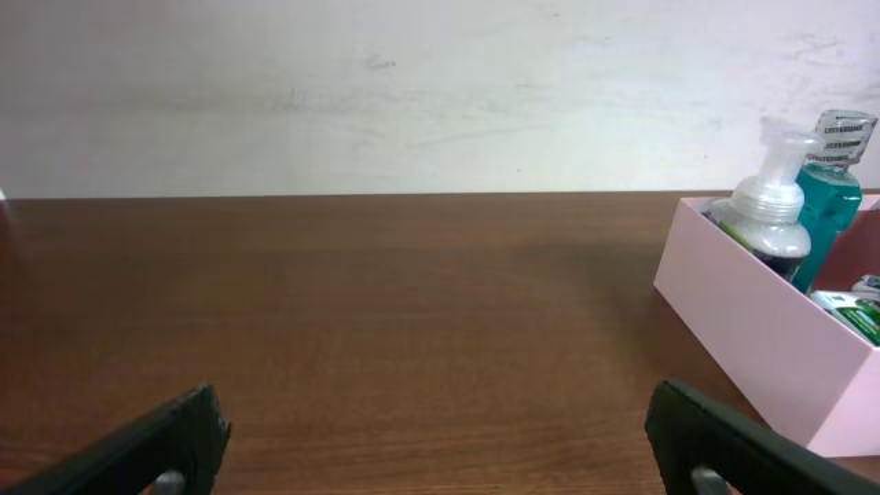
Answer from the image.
From the fingertips, the distance to the box near (x=802, y=366) comes to 28.5 cm.
